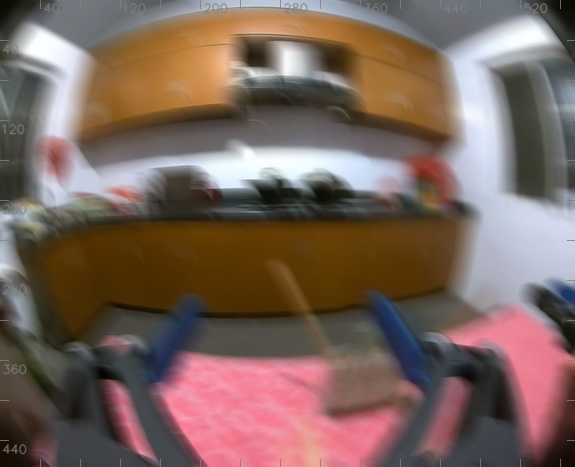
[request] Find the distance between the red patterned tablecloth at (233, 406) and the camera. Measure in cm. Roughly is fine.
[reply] 28 centimetres
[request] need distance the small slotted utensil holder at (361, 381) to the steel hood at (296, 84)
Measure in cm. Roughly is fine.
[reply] 157 centimetres
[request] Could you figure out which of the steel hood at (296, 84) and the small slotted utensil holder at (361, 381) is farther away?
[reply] the steel hood
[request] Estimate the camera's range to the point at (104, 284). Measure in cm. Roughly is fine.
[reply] 125 centimetres
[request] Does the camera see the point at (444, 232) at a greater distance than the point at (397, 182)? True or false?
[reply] false
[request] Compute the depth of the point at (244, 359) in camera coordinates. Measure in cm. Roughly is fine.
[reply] 112 centimetres
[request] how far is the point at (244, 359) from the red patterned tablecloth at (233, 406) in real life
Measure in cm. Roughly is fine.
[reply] 96 centimetres
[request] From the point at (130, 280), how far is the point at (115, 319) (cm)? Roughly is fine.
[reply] 38 centimetres
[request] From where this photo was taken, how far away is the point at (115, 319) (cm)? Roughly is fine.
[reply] 124 centimetres
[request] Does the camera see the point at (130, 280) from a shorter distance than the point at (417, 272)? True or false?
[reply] true
